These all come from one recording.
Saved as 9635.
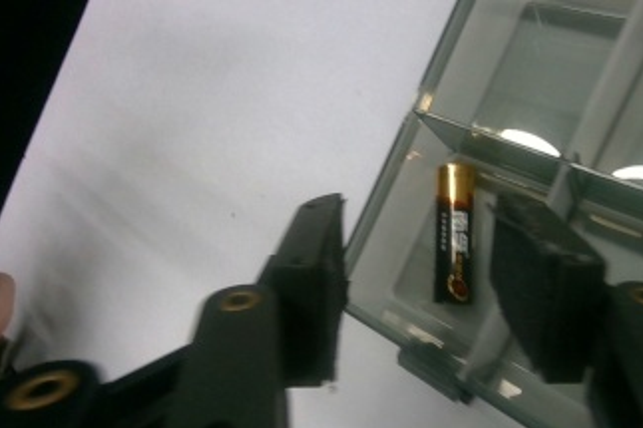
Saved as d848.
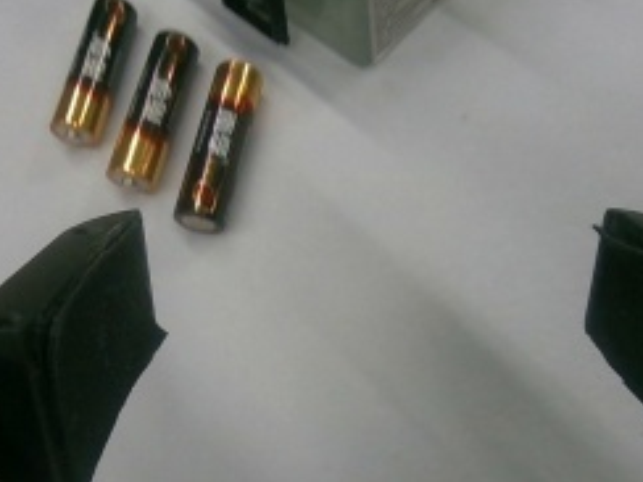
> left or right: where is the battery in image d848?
left
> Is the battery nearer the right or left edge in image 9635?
right
